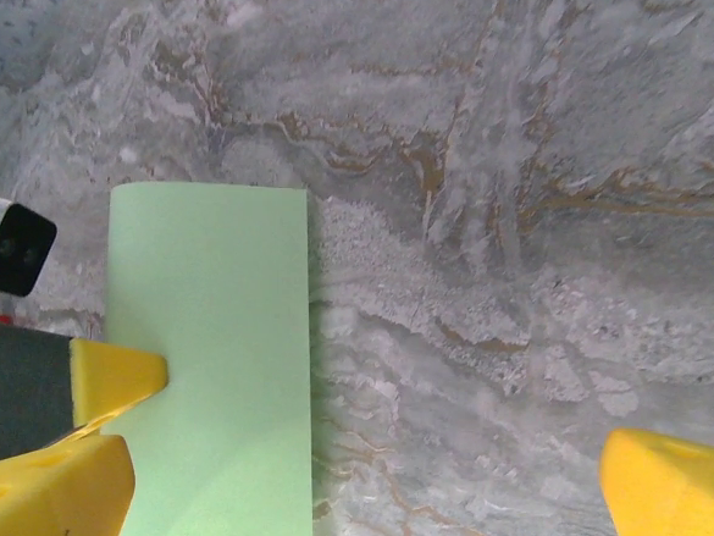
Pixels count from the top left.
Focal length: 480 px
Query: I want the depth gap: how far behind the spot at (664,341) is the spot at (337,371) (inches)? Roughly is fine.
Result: 3in farther.
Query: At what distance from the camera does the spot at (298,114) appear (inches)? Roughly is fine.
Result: I'd estimate 11in.
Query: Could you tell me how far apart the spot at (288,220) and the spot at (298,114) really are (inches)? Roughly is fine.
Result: Looks like 3in.
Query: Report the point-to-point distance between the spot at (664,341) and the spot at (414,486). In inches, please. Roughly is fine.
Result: roughly 4in
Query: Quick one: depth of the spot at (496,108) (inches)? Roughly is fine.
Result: Around 8in.
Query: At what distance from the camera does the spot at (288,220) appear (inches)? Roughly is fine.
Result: Around 9in.
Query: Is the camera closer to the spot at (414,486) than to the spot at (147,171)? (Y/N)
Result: Y.
